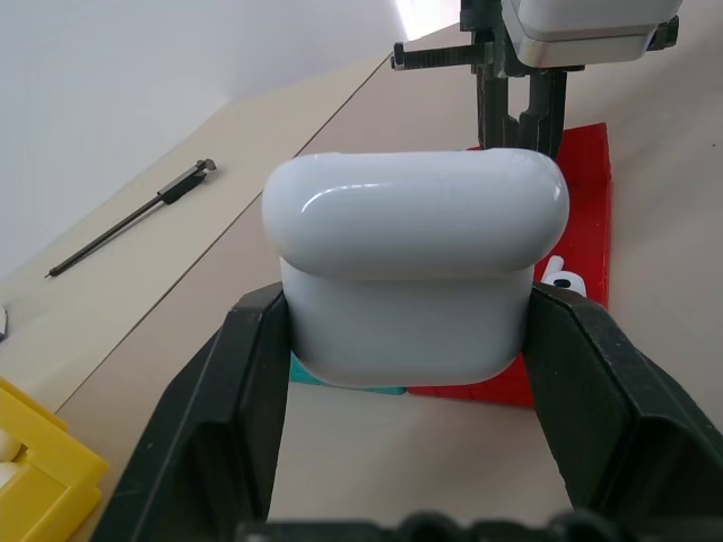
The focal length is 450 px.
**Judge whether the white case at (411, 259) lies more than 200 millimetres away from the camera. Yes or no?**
no

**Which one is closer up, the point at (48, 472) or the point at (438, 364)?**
the point at (438, 364)

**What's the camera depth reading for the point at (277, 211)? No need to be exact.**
76 millimetres

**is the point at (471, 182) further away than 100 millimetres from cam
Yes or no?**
no

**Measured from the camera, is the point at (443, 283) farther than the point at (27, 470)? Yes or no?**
no

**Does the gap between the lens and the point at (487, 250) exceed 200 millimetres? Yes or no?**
no

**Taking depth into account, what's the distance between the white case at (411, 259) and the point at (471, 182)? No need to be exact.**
16 millimetres

